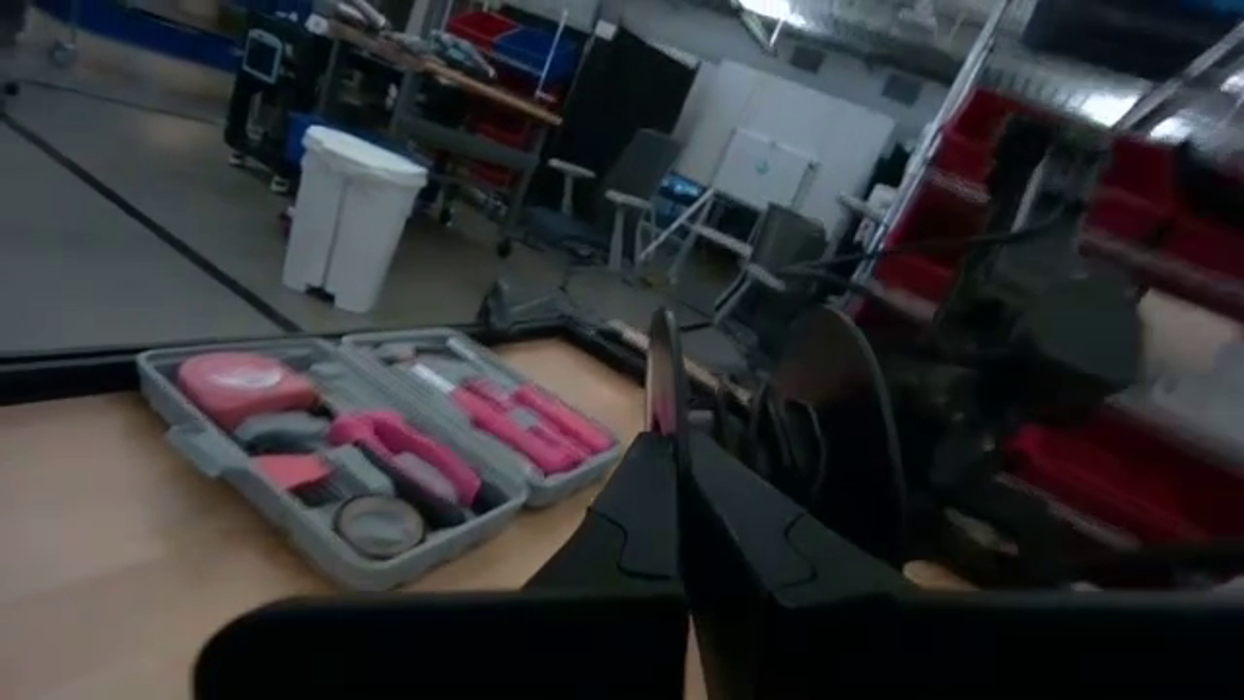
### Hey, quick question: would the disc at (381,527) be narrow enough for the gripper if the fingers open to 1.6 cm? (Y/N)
N

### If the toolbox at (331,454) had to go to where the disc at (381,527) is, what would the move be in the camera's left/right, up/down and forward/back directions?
right 4.1 cm; down 3.0 cm; back 3.5 cm

